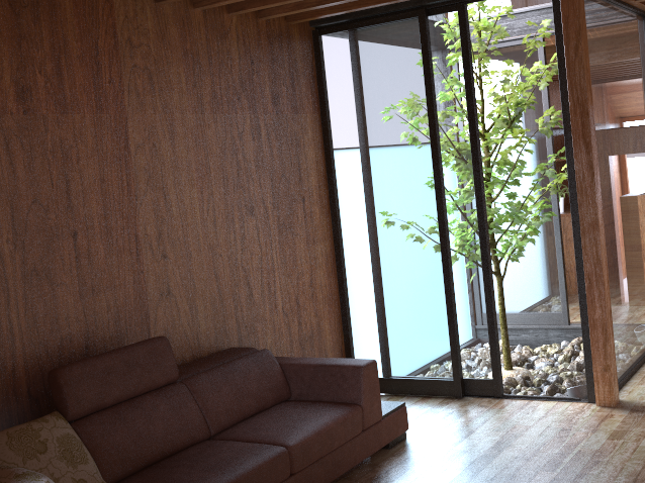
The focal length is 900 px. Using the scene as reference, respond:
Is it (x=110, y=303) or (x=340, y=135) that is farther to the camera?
(x=340, y=135)

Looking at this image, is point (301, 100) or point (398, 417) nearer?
point (398, 417)

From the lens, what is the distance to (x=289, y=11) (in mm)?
4902

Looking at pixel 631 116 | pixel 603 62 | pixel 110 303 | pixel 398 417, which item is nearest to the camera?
pixel 110 303

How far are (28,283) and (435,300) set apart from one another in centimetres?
248

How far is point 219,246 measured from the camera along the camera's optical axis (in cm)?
464

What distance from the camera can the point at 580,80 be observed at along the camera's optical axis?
463 centimetres

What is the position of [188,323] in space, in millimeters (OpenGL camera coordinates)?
(-652, -401, -4414)

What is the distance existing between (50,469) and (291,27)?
9.98 ft

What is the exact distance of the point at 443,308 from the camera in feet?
17.2

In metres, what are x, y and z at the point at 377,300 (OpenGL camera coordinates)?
(0.34, -0.36, -5.48)

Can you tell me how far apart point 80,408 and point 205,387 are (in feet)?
2.20

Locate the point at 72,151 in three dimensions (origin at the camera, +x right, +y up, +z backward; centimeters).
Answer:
(-106, 39, -384)

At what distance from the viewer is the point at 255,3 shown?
4.68 m

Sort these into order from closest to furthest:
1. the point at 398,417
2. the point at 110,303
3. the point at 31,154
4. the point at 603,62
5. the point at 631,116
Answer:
the point at 31,154
the point at 110,303
the point at 398,417
the point at 603,62
the point at 631,116

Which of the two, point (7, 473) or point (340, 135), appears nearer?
point (7, 473)

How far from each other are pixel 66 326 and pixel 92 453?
0.60 metres

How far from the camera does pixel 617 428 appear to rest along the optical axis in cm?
440

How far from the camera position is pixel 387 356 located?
5492mm

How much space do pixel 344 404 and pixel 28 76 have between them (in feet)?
6.61

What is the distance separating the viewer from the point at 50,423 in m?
3.34

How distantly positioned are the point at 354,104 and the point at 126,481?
2.77m

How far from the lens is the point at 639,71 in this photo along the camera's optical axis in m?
6.04
